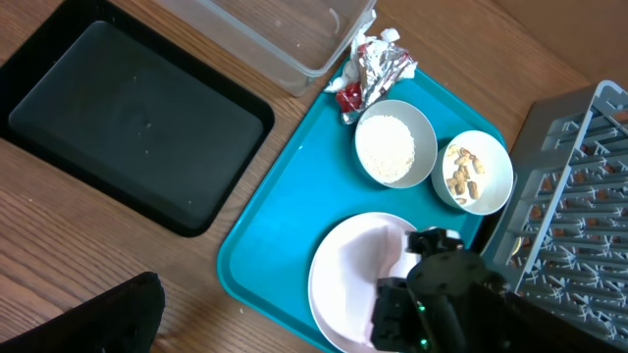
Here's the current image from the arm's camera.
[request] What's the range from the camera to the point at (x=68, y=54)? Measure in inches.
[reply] It's about 15 inches away.
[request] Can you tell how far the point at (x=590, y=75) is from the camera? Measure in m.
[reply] Roughly 0.59 meters.
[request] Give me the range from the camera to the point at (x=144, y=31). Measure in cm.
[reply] Approximately 40 centimeters.
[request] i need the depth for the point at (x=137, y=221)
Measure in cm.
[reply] I'd say 38 centimeters.
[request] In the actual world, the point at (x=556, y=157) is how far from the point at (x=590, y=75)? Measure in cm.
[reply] About 27 centimeters, straight-line.
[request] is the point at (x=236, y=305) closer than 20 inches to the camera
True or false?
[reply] True
